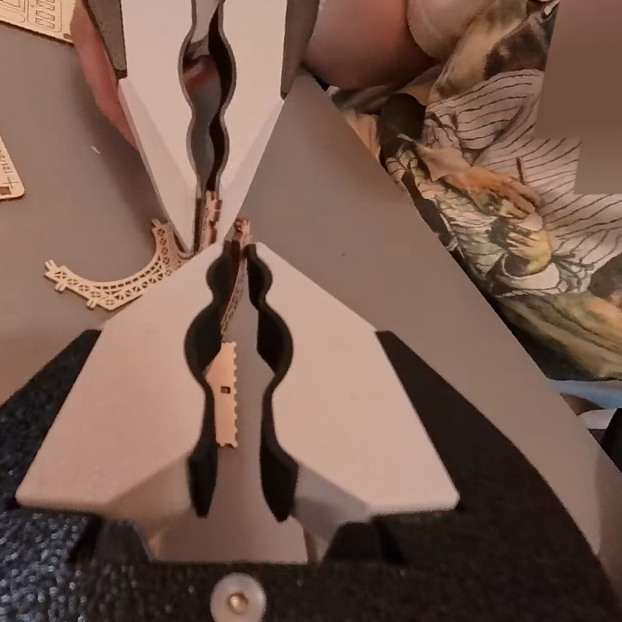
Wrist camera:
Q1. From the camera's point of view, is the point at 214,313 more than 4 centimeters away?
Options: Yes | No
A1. Yes

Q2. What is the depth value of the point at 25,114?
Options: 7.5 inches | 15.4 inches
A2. 7.5 inches

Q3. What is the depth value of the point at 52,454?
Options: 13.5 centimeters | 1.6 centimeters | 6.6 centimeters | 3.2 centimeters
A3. 6.6 centimeters

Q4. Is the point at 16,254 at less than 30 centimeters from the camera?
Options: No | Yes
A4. Yes

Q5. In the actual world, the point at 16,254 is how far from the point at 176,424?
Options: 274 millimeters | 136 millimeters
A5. 136 millimeters

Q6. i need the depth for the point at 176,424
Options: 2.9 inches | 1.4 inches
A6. 2.9 inches

